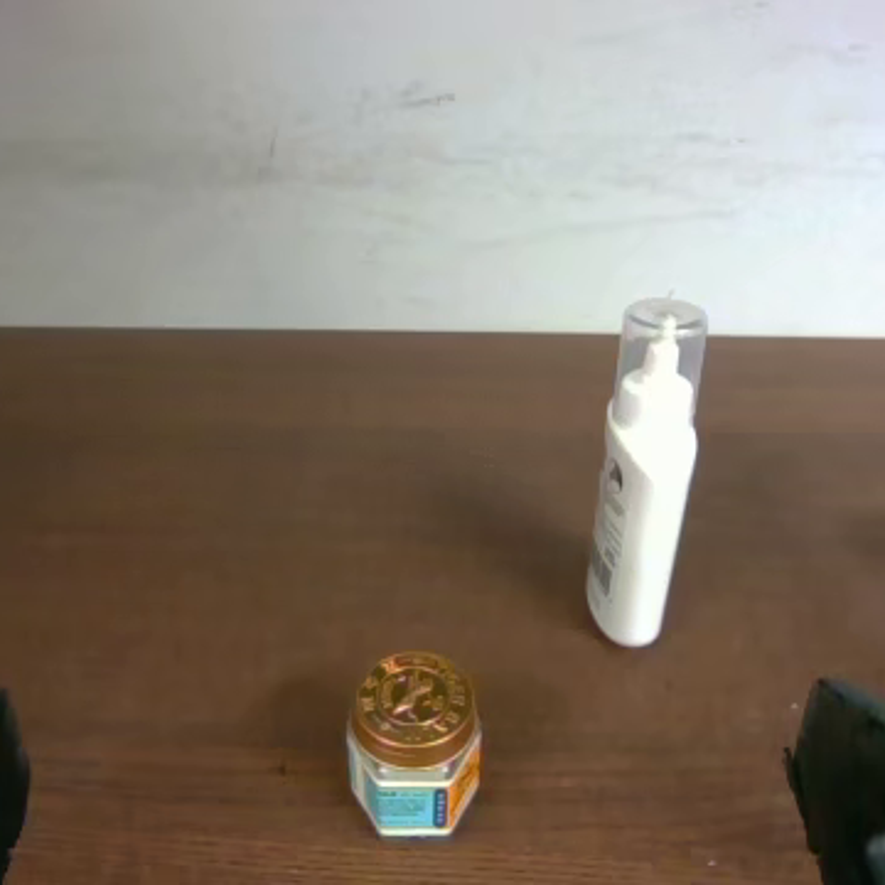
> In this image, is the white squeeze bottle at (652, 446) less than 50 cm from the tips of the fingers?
yes
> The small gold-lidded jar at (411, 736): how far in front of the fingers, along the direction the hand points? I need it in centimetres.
11.2 cm
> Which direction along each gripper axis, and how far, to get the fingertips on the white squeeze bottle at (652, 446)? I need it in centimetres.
right by 8.5 cm / down by 5.8 cm / forward by 19.5 cm
